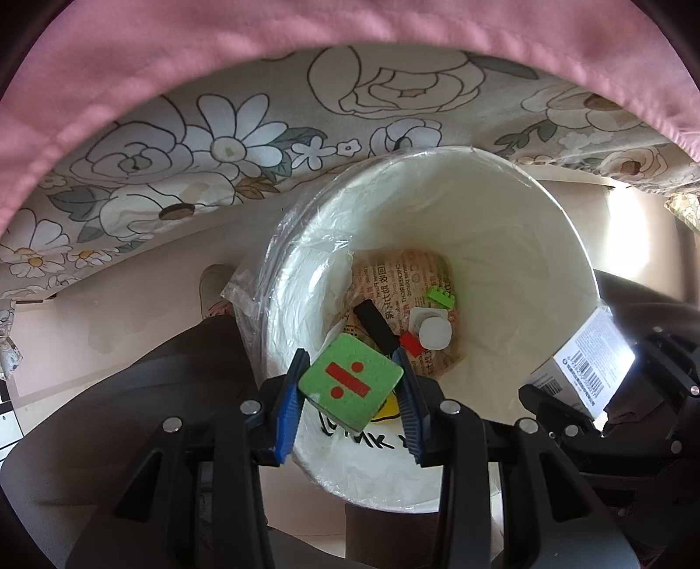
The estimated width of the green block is 0.028 m.
